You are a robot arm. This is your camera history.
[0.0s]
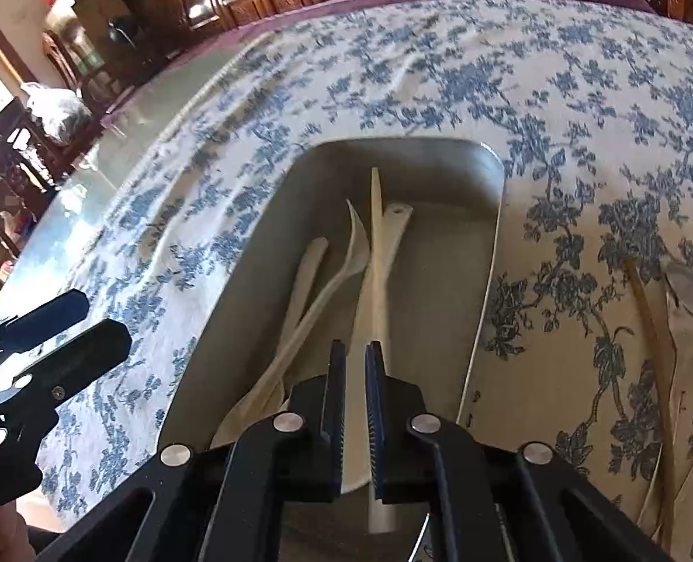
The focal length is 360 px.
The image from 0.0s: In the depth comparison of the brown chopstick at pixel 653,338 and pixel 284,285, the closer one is the brown chopstick at pixel 653,338.
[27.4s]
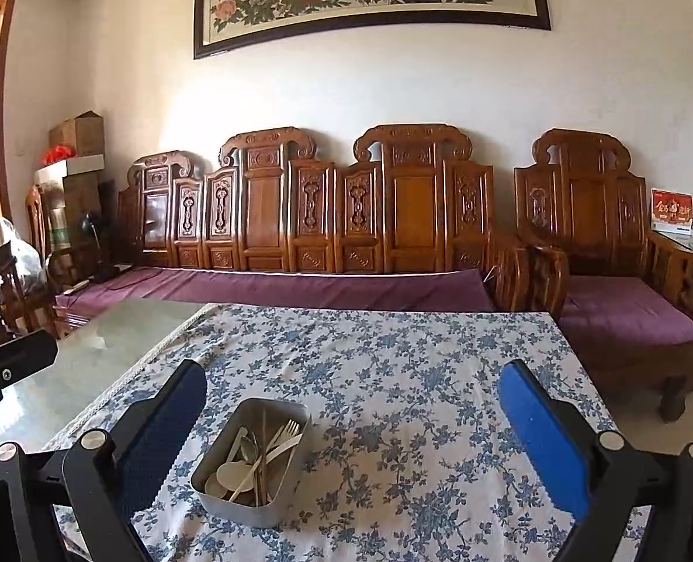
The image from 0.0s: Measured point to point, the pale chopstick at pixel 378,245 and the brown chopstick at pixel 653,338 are sixteen centimetres apart.
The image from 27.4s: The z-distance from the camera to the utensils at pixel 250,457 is forty-seven centimetres.
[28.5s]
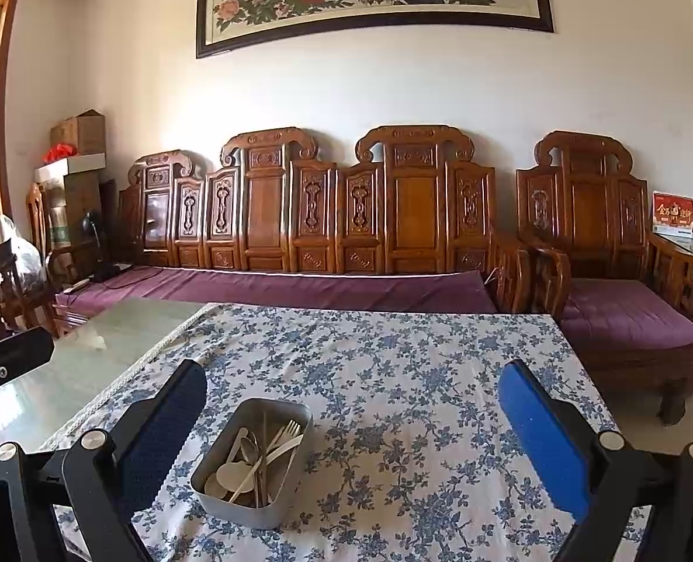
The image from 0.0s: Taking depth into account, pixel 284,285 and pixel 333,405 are thirteen centimetres apart.
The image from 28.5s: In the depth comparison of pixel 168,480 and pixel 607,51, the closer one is pixel 168,480.
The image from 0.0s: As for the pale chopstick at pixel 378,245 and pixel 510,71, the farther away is pixel 510,71.
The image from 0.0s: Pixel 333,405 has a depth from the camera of nine centimetres.
